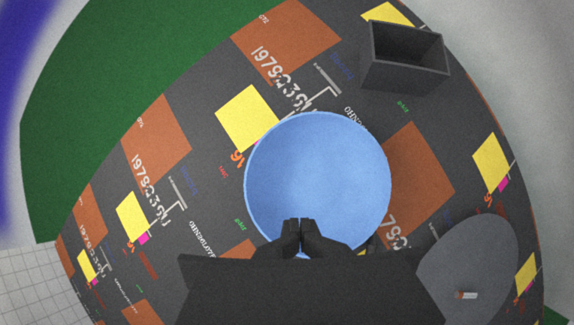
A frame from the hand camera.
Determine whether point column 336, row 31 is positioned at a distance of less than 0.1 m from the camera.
No

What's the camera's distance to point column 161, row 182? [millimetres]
The depth is 330 mm.

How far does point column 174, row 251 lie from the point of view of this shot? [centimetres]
Close to 32.0 cm.

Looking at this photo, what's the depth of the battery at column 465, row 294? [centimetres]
23.0 cm or so.

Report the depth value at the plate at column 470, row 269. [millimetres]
About 244 mm from the camera.

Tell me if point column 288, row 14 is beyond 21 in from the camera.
No

